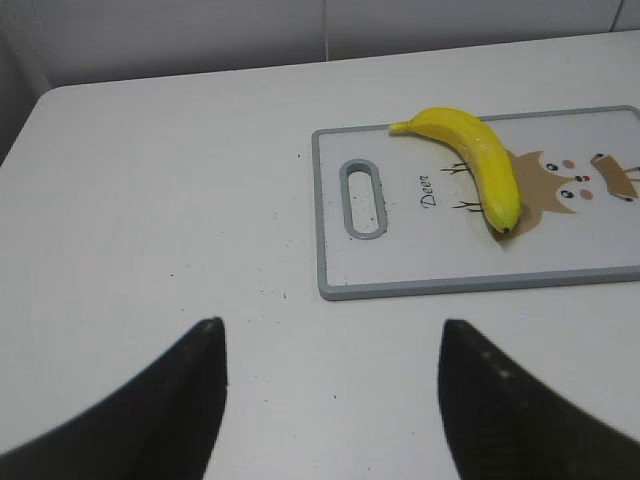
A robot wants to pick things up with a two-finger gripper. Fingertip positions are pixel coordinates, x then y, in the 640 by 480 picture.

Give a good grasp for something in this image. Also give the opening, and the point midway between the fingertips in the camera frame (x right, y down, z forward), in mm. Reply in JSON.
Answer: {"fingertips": [[449, 178], [508, 151]], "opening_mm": 75, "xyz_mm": [157, -61, 497]}

